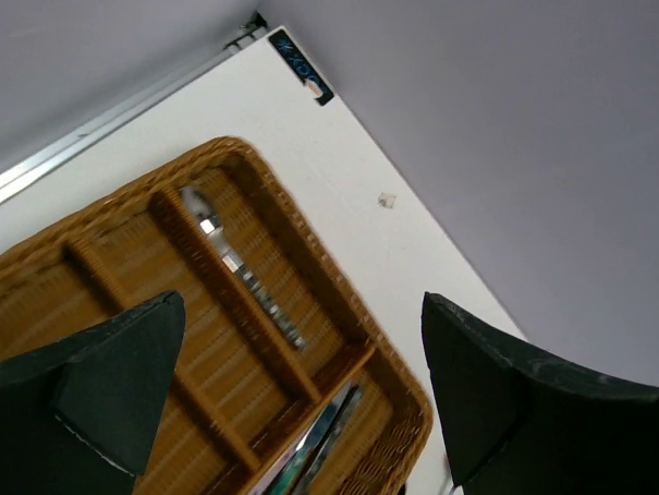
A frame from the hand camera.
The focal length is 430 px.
the ridged handle located at (x=243, y=275) observed depth: 44 cm.
the small dark label located at (x=300, y=73) depth: 56 cm.
range to the point at (x=559, y=381): 7 cm.
depth of the point at (x=522, y=108): 46 cm.
